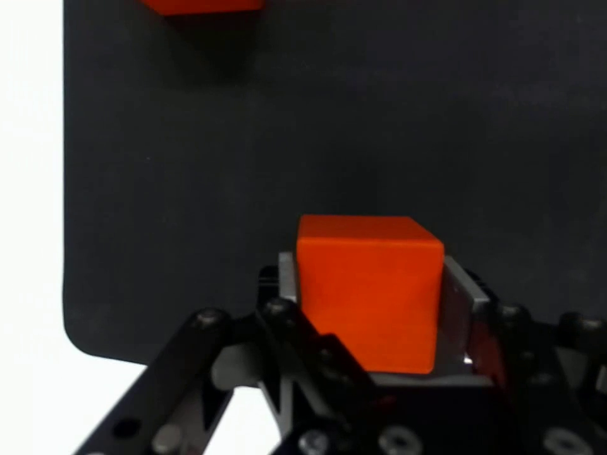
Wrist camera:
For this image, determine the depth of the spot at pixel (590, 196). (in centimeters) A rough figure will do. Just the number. 21
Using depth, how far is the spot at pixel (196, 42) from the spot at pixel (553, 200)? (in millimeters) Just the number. 185
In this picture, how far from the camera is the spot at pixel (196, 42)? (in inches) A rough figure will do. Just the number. 8
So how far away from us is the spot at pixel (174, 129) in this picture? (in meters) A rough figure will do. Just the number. 0.21
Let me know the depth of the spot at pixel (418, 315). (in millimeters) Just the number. 161
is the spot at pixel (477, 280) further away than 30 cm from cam Nope.
